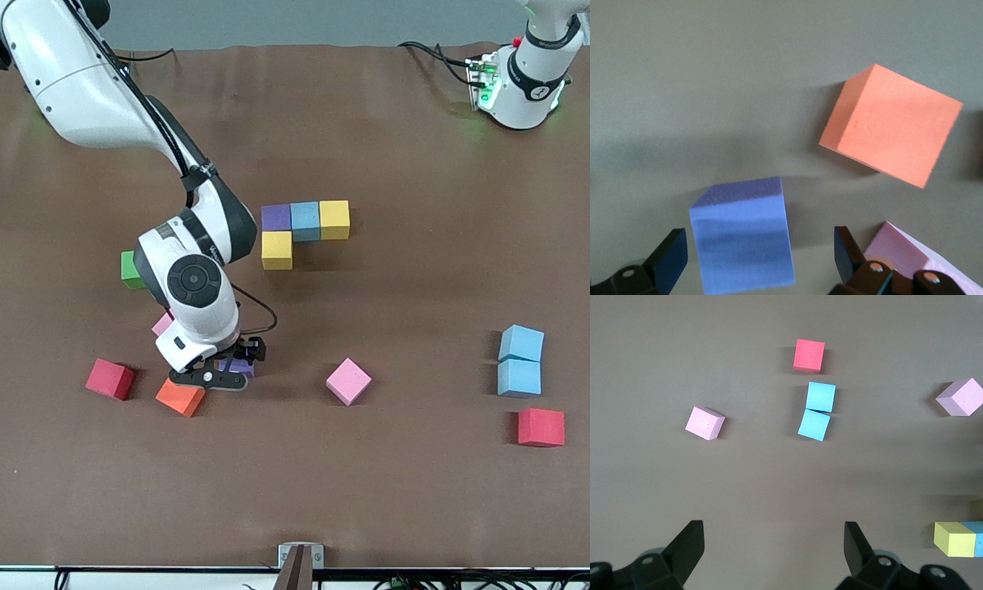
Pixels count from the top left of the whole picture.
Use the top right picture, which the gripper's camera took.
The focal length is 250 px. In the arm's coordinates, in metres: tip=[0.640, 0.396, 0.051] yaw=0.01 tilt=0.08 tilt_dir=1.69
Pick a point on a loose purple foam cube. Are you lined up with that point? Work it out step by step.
Loose purple foam cube: pixel (741, 240)
Spot straight below the gripper: (760, 231)
Error right in the image ~ -0.012 m
Error up in the image ~ -0.003 m
Image right, in the arm's axes = (cos(yaw), sin(yaw)) = (cos(0.01), sin(0.01)) = (1.000, 0.010)
Image up, in the arm's axes = (-sin(yaw), cos(yaw)) = (-0.010, 1.000)
Move = error right * image right + error up * image up = -0.012 * (1.000, 0.010) + (-0.003) * (-0.010, 1.000) = (-0.012, -0.003) m
Goal = tip + move = (0.640, 0.396) + (-0.012, -0.003) = (0.628, 0.393) m
Distance to move = sqrt((-0.012)**2 + (-0.003)**2) = 0.012 m
Lined up (within 0.02 m)? 0.012 < 0.02, so yes
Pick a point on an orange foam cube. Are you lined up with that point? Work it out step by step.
Orange foam cube: pixel (890, 133)
Spot straight below the gripper: (760, 231)
Error right in the image ~ 0.083 m
Error up in the image ~ 0.064 m
Image right, in the arm's axes = (cos(yaw), sin(yaw)) = (cos(0.01), sin(0.01)) = (1.000, 0.010)
Image up, in the arm's axes = (-sin(yaw), cos(yaw)) = (-0.010, 1.000)
Move = error right * image right + error up * image up = 0.083 * (1.000, 0.010) + 0.064 * (-0.010, 1.000) = (0.082, 0.065) m
Goal = tip + move = (0.640, 0.396) + (0.082, 0.065) = (0.722, 0.461) m
Distance to move = sqrt(0.082**2 + 0.065**2) = 0.105 m
Lined up (within 0.02 m)? 0.105 >= 0.02, so no
